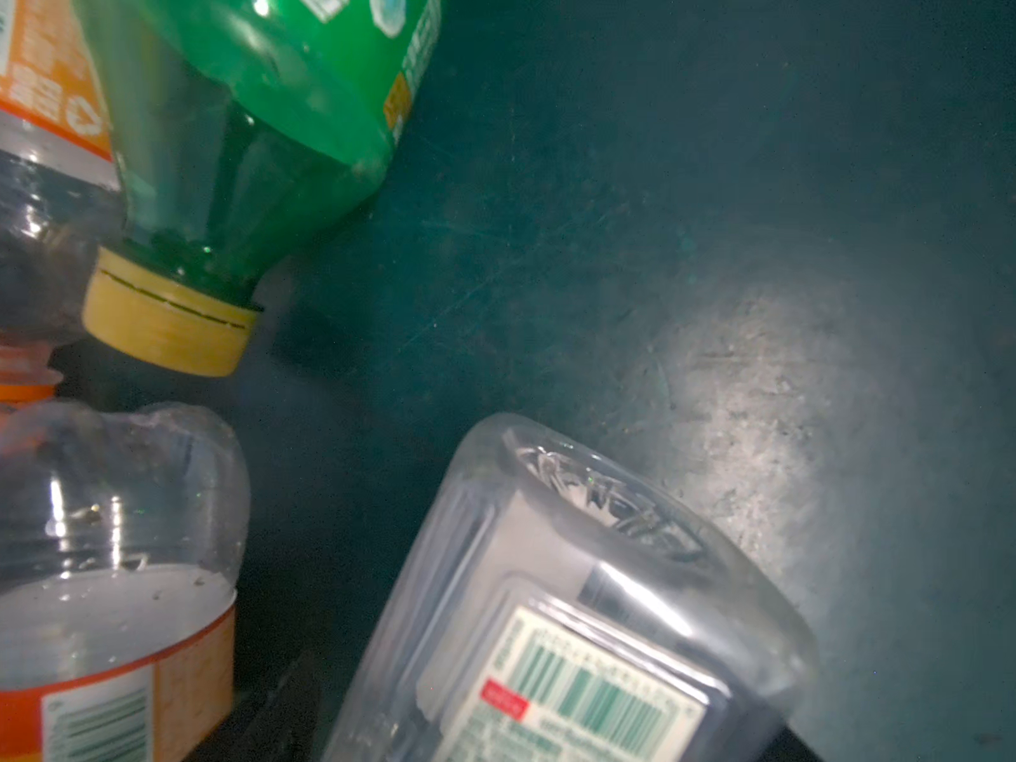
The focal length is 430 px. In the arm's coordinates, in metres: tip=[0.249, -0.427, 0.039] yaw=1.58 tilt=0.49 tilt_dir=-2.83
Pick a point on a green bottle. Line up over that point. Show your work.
Green bottle: at (260, 96)
Spot straight below the gripper: (498, 604)
Error right in the image ~ -0.036 m
Error up in the image ~ 0.102 m
Image right, in the arm's axes = (cos(yaw), sin(yaw)) = (cos(1.58), sin(1.58)) = (-0.009, 1.000)
Image up, in the arm's axes = (-sin(yaw), cos(yaw)) = (-1.000, -0.009)
Move = error right * image right + error up * image up = -0.036 * (-0.009, 1.000) + 0.102 * (-1.000, -0.009) = (-0.102, -0.037) m
New position = tip + move = (0.249, -0.427) + (-0.102, -0.037) = (0.147, -0.464) m
Distance to move = sqrt((-0.102)**2 + (-0.037)**2) = 0.109 m
Lined up to begin with (within 0.02 m)? 0.109 >= 0.02, so no
